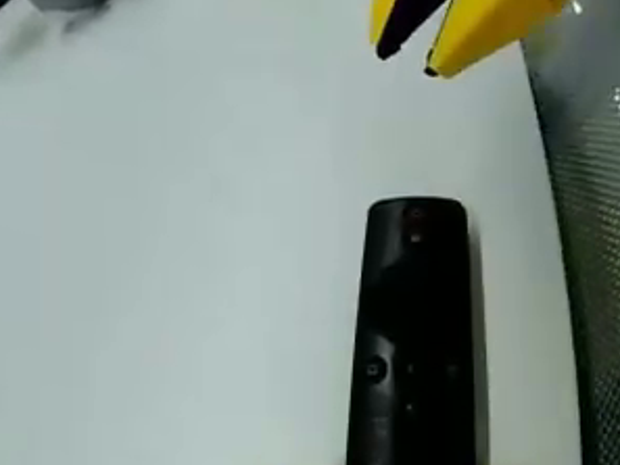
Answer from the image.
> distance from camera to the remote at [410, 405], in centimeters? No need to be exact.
11 centimeters
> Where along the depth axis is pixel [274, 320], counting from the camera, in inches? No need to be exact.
6 inches
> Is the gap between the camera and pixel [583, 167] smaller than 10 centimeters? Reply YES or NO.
NO
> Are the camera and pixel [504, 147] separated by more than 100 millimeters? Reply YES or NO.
YES
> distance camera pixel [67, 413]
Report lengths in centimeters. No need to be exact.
16 centimeters
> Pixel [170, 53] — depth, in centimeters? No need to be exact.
31 centimeters
